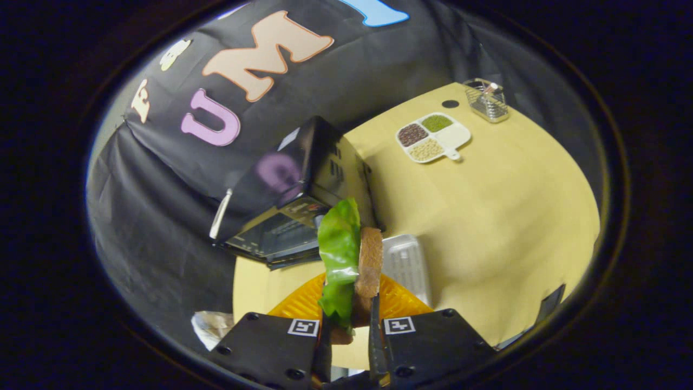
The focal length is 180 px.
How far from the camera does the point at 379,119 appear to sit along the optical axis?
1.626 ft

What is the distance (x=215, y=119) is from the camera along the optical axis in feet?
1.55

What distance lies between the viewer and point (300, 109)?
50.9 cm

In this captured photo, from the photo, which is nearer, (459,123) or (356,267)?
(356,267)

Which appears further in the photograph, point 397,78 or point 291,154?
point 397,78

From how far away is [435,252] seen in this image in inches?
9.81

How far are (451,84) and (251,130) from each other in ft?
2.49

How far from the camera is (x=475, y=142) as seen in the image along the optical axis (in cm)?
27.5

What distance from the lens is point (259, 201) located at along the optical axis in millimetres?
238

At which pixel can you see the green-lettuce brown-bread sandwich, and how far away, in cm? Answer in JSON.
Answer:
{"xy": [352, 265], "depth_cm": 10.4}

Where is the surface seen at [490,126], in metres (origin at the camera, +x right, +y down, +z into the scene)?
(0.307, -0.191, 0.263)

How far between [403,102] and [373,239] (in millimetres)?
569

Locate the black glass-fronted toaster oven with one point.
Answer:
(292,211)

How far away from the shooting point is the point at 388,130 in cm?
44.0

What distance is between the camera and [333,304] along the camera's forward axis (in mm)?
86

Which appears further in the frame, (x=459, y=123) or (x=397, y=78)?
(x=397, y=78)

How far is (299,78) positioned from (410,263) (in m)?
0.61

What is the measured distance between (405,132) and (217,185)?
37.45 inches

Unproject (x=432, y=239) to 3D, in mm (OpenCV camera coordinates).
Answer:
(132, 70, 261)
